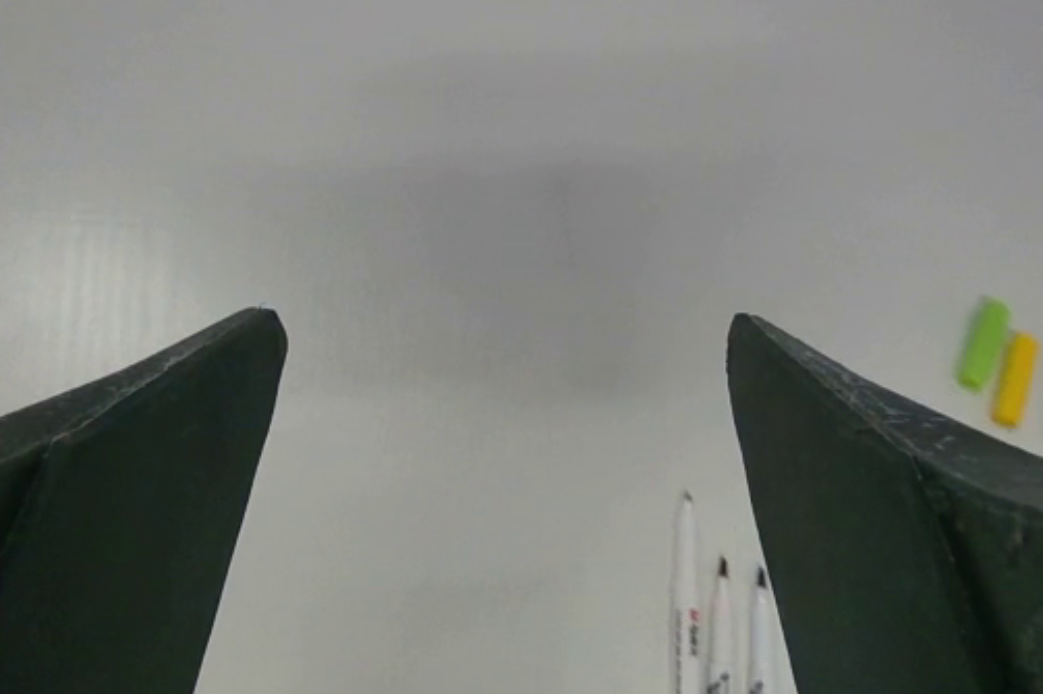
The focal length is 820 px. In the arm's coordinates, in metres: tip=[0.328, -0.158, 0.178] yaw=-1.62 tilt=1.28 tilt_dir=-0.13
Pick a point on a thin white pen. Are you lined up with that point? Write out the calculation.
Thin white pen: at (764, 632)
Spot straight below the gripper: (436, 456)
Gap right in the picture ≈ 0.122 m
Gap up in the picture ≈ -0.059 m
Picture right, in the arm's axes = (cos(yaw), sin(yaw)) = (cos(-1.62), sin(-1.62)) = (-0.049, -0.999)
Picture up, in the arm's axes = (-sin(yaw), cos(yaw)) = (0.999, -0.049)
Move = gap right * picture right + gap up * picture up = 0.122 * (-0.049, -0.999) + (-0.059) * (0.999, -0.049) = (-0.065, -0.119) m
Goal = tip + move = (0.328, -0.158) + (-0.065, -0.119) = (0.263, -0.277) m
Distance to move = sqrt((-0.065)^2 + (-0.119)^2) = 0.136 m
Lined up (within 0.02 m)? 0.136 >= 0.02, so no
